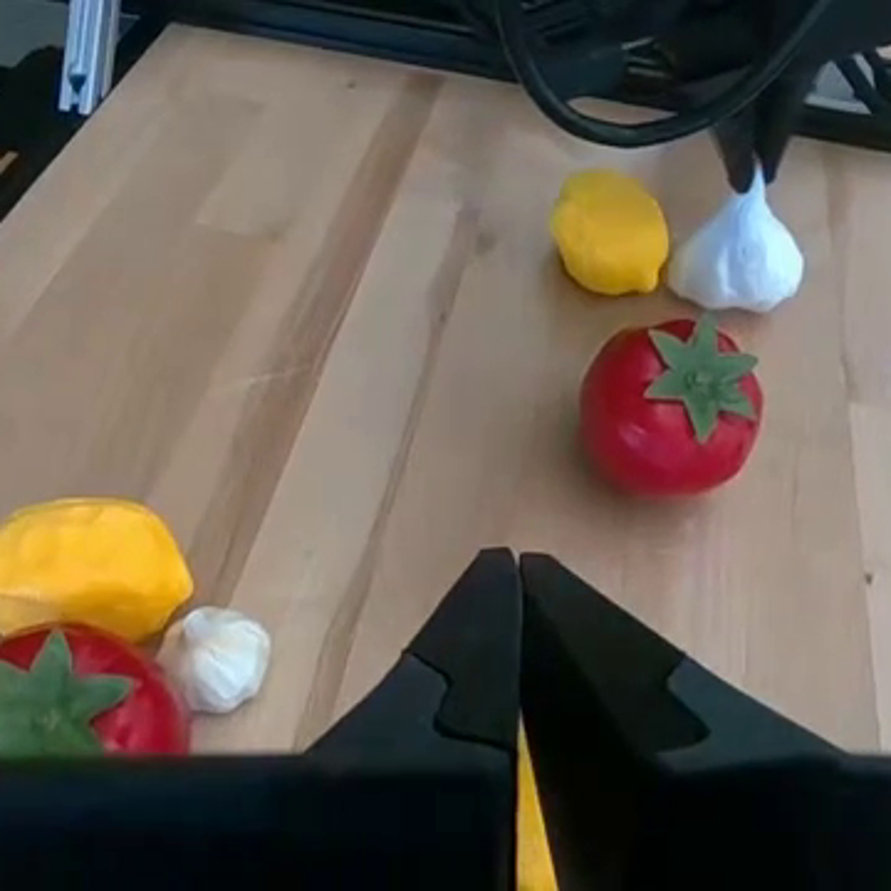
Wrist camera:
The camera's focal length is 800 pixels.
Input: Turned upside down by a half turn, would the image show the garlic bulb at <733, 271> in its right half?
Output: no
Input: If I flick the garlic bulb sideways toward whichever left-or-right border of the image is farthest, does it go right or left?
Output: left
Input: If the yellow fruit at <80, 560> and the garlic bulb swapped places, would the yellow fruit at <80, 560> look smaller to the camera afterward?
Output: yes
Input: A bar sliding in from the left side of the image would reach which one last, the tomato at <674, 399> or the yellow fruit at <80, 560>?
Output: the tomato
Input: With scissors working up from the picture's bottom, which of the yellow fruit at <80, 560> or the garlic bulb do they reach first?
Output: the yellow fruit
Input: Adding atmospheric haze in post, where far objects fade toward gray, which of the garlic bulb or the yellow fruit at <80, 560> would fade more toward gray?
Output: the garlic bulb
